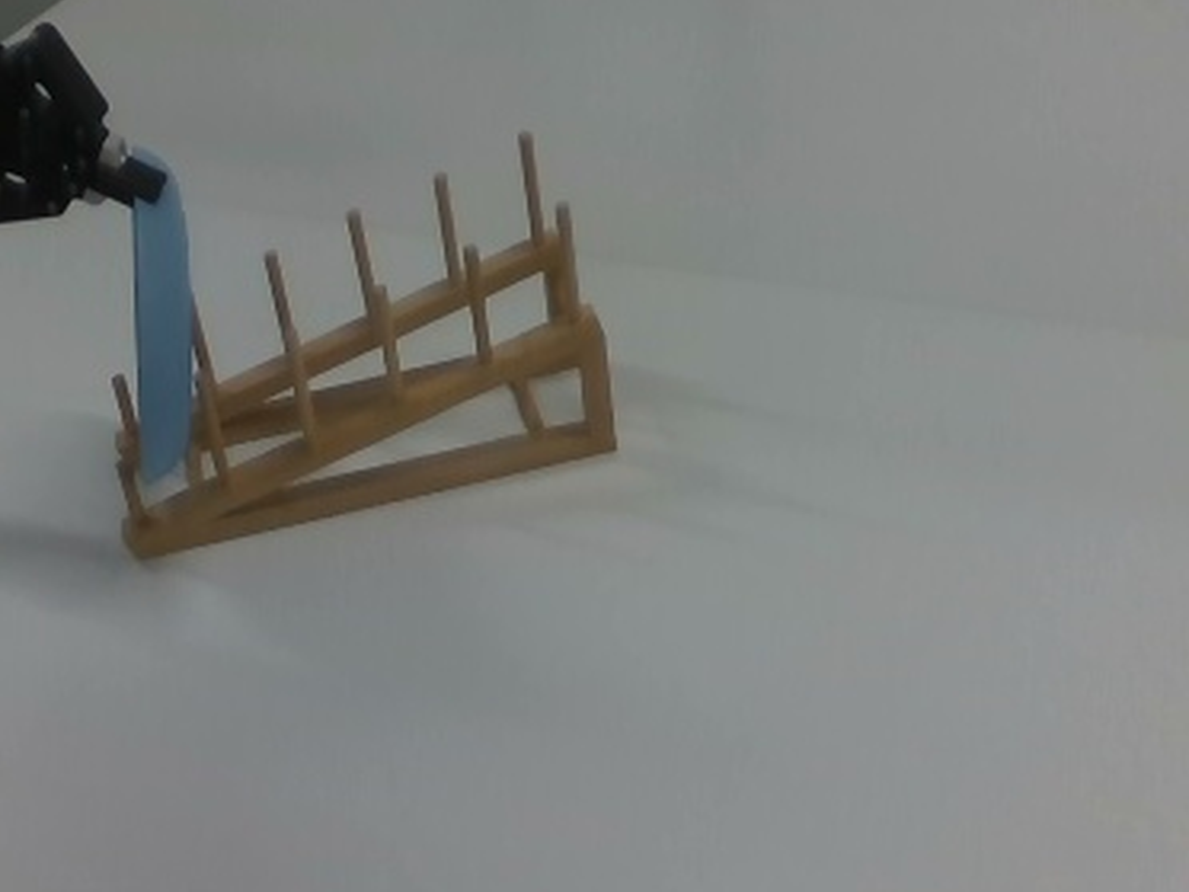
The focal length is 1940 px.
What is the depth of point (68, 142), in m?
1.047
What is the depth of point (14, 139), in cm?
104.6
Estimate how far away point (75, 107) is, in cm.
103.3
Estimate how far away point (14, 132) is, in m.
1.043
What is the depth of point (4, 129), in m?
1.043
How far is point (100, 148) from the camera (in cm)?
105.4
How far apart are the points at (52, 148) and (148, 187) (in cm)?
5.5
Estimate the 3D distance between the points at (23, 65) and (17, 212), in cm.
9.1
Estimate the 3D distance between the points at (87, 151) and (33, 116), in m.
0.034
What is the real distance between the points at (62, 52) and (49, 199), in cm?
8.5
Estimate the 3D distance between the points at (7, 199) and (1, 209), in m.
0.008
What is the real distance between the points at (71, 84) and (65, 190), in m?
0.067
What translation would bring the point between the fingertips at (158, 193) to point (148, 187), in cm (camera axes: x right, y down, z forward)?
-0.3, -0.3, -1.2
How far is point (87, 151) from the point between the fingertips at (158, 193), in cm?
4.7
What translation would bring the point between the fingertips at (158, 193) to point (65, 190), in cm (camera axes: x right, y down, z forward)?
-5.1, -0.2, 0.0
